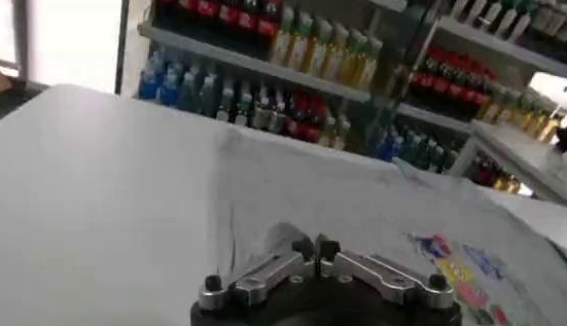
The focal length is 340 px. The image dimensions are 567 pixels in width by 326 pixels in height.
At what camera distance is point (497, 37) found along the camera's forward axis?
135.2cm

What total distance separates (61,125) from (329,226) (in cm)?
35.2

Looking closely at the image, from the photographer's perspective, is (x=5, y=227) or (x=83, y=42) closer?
(x=5, y=227)

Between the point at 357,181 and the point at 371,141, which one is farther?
the point at 371,141

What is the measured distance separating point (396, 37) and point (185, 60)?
0.851 m

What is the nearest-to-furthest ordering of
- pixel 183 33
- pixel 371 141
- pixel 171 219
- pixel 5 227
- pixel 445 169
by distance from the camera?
pixel 5 227 → pixel 171 219 → pixel 183 33 → pixel 371 141 → pixel 445 169

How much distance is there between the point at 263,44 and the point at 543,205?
100.5 centimetres

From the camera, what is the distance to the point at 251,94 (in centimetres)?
140.1

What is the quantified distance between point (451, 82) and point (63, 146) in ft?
4.669

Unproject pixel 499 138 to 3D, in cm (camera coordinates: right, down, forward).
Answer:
(77.2, -8.8, 117.9)

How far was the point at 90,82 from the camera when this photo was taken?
6.059ft

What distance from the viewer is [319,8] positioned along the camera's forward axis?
4.981ft

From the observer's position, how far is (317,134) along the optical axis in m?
1.414

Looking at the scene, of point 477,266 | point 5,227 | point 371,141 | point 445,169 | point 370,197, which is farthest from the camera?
point 445,169

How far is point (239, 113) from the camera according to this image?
134.6 cm

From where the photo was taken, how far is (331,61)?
4.244ft

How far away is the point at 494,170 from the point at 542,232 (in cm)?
118.9

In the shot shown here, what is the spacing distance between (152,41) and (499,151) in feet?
4.737

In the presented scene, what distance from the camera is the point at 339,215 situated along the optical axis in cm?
44.3

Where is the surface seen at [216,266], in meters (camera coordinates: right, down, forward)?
(-0.061, 0.095, 0.312)

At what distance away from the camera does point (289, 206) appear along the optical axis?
0.428 meters

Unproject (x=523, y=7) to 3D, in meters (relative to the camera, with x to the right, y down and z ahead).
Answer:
(0.956, -0.619, 1.310)

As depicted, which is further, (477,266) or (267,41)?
(267,41)
